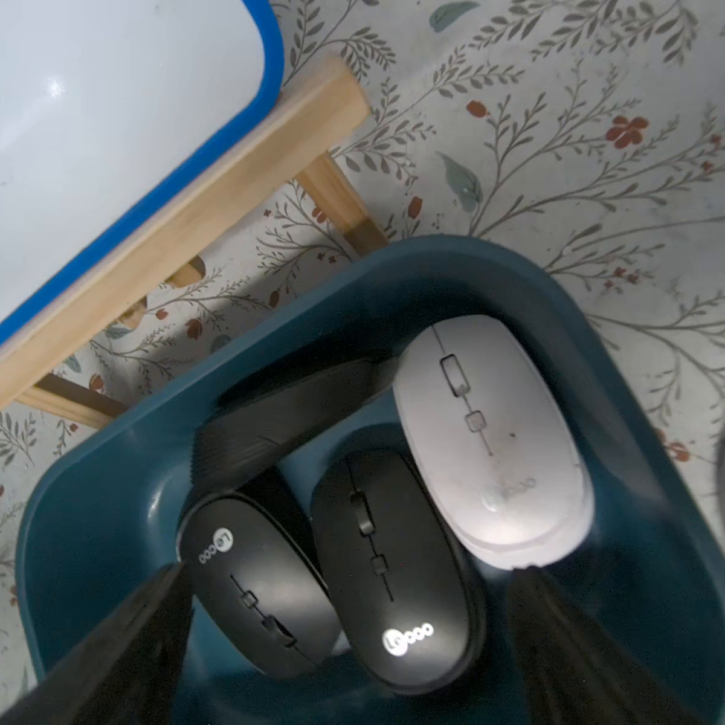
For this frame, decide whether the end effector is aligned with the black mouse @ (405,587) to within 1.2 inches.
nope
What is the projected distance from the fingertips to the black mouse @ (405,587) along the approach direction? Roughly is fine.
5 centimetres from the fingertips.
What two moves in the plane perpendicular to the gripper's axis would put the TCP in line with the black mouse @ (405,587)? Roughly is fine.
Move 2 centimetres to the right and 6 centimetres down.
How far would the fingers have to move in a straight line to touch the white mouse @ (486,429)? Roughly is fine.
8 centimetres away.
